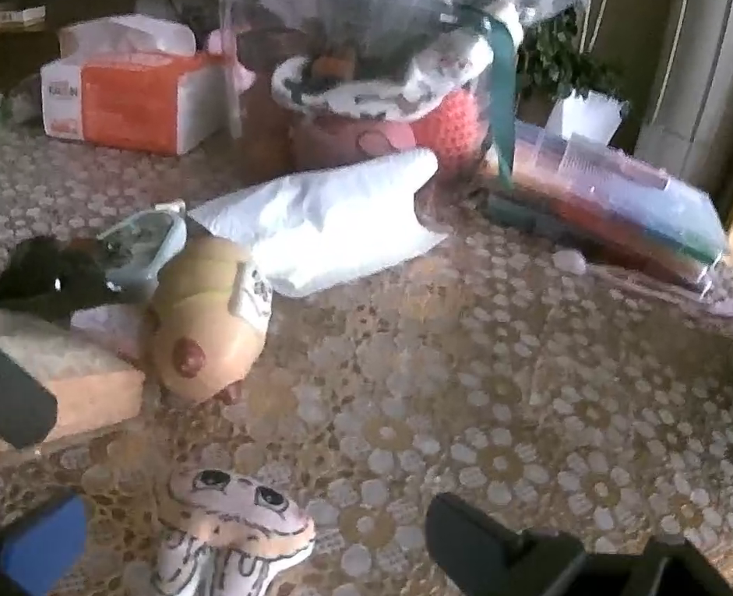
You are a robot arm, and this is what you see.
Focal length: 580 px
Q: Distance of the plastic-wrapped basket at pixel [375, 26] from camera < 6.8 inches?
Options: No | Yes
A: No
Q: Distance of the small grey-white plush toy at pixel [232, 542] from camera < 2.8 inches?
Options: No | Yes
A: No
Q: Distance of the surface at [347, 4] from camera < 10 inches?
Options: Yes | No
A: No
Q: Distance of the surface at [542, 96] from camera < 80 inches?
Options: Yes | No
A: Yes
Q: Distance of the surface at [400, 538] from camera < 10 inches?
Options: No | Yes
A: Yes
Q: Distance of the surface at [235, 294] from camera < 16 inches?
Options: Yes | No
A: Yes
